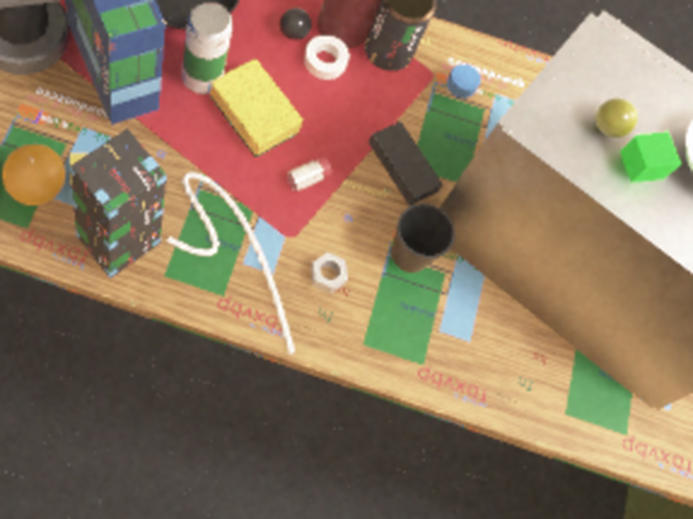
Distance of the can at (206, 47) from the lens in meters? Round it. Approx. 1.2 m.
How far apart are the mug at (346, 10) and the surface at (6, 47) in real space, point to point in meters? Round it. Approx. 0.4 m.
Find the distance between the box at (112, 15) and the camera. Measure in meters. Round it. Approx. 1.1 m.
